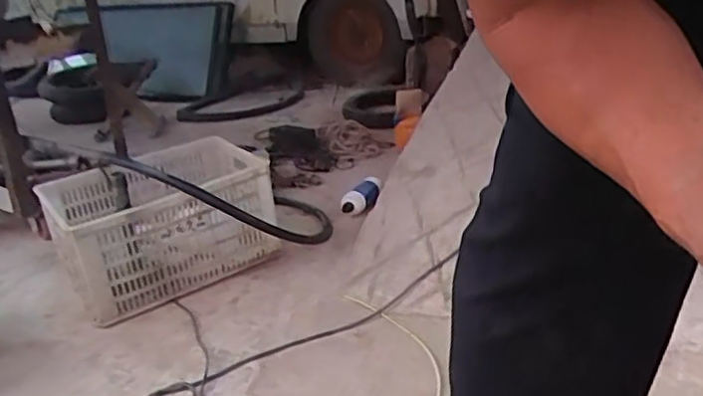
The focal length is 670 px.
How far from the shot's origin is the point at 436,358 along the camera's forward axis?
45.29 inches

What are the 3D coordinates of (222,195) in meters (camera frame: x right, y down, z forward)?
(-0.276, -0.005, 1.424)

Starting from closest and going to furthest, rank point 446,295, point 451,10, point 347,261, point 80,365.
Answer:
point 80,365 → point 446,295 → point 347,261 → point 451,10

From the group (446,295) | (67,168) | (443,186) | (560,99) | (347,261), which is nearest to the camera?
(560,99)

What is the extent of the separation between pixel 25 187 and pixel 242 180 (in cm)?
61.7

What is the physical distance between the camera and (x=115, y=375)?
1.189m

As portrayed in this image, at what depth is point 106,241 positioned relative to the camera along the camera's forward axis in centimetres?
129.9

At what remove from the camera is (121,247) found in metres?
1.321

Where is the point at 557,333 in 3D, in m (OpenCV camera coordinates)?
(0.166, 0.110, 0.537)

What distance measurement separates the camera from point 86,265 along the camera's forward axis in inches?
50.79

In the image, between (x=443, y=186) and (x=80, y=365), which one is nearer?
(x=80, y=365)

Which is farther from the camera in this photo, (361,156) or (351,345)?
(361,156)

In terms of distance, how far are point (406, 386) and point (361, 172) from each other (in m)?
1.093

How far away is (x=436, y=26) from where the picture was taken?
2.838 m

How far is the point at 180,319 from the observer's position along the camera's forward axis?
132.7cm

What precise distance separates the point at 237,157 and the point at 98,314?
47.8 centimetres

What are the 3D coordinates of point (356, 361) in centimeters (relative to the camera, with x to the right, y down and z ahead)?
(1.0, 28.9, 117.7)

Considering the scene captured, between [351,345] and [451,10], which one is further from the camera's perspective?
[451,10]

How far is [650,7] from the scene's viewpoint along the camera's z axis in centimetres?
39.5

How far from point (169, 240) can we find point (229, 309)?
0.620ft

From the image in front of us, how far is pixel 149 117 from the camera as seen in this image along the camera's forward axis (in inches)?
110.27

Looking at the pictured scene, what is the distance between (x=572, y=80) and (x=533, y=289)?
0.615ft

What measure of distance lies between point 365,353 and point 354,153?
108.9 cm
